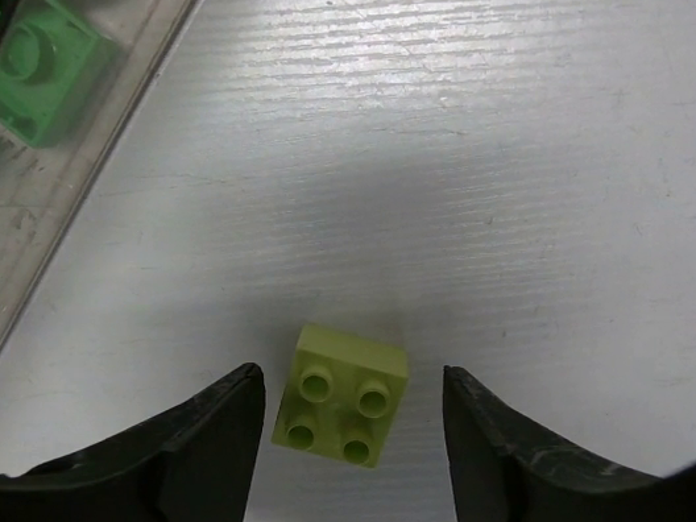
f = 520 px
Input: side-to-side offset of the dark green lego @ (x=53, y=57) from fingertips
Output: 3 in to the left
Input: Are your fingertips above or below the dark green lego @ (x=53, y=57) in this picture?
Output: below
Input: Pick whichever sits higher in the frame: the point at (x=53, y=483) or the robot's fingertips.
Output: the robot's fingertips
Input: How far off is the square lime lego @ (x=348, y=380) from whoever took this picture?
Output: 6 in
